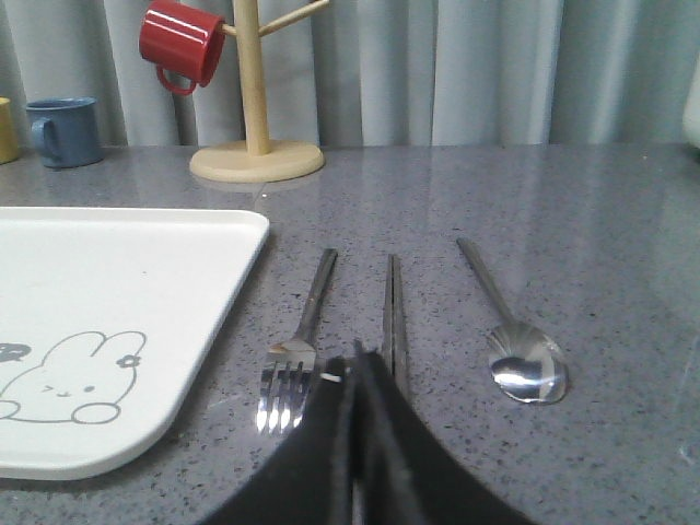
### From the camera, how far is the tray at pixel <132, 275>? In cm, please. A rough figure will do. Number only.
36

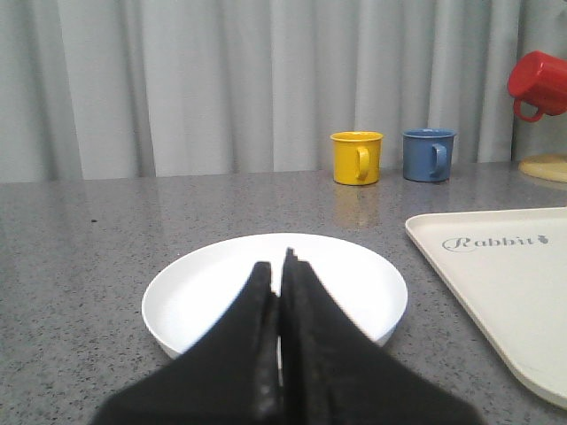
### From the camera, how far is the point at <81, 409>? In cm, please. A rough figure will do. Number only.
23

